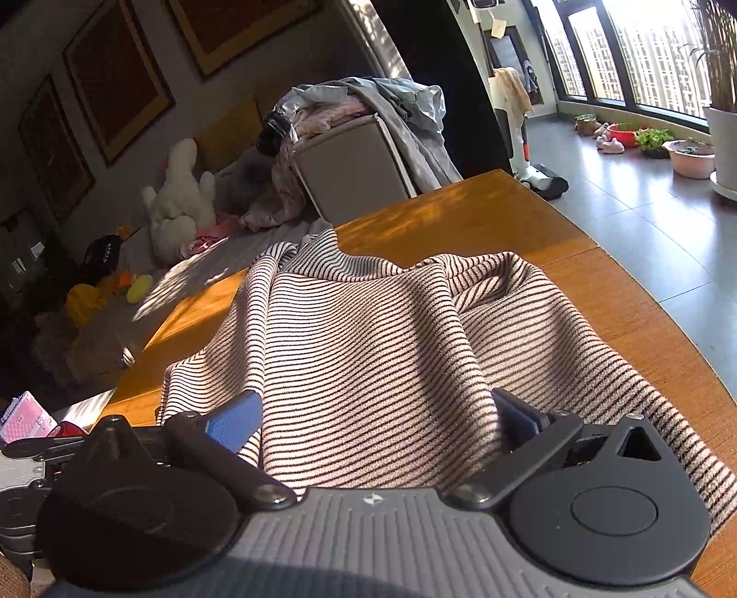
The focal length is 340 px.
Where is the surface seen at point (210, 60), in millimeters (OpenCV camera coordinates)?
(-817, -1275, 1241)

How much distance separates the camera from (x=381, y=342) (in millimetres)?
183

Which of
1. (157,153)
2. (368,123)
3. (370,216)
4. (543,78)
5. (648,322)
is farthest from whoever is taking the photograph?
(543,78)

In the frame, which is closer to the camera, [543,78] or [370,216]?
[370,216]

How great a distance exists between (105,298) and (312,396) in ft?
6.984

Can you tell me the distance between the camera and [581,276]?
0.198 m

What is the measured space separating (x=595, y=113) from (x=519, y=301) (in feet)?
10.601

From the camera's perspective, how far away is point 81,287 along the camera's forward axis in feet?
4.903

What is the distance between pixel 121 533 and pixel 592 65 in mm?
3481

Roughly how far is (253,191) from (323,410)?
136.2cm

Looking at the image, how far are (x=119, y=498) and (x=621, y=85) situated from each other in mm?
3118

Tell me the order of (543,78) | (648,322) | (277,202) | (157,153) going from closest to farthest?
(648,322)
(277,202)
(157,153)
(543,78)

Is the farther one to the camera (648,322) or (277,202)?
(277,202)

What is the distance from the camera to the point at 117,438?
6.9 centimetres

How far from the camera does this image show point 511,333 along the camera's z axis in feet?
0.536

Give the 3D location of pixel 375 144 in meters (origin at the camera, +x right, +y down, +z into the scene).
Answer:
(0.007, -0.393, 0.739)

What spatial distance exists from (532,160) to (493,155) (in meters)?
1.088

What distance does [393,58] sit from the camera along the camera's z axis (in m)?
0.933

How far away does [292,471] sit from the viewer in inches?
5.10

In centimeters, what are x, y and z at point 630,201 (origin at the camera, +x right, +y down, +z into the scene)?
(117.1, -50.5, 117.4)

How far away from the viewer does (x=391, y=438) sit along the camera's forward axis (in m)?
0.143

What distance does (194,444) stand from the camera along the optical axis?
70 millimetres

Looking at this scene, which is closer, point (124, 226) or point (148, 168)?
point (148, 168)
